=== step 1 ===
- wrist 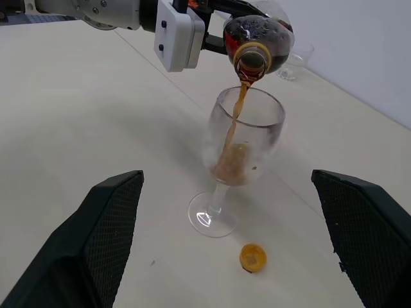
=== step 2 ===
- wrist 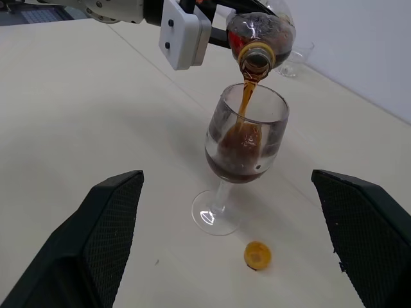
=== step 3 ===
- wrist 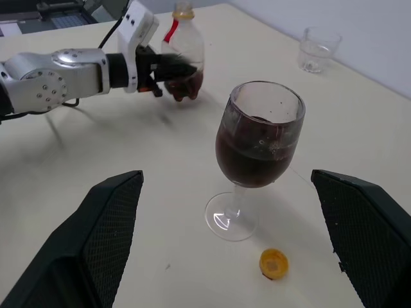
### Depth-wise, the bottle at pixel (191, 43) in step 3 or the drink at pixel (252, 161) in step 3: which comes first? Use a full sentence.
Looking at the bottle at pixel (191, 43) in step 3 and the drink at pixel (252, 161) in step 3, what sits nearer the lens is the drink.

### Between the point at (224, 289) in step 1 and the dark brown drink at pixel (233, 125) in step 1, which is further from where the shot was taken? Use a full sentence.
Of the dark brown drink at pixel (233, 125) in step 1 and the point at (224, 289) in step 1, the camera is farther from the point at (224, 289) in step 1.

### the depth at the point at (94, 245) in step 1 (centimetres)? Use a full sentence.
The z-distance from the camera to the point at (94, 245) in step 1 is 6.1 cm.

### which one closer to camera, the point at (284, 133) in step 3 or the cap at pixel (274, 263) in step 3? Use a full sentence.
Weighing the point at (284, 133) in step 3 against the cap at pixel (274, 263) in step 3 for camera distance, the nearer is the point at (284, 133) in step 3.

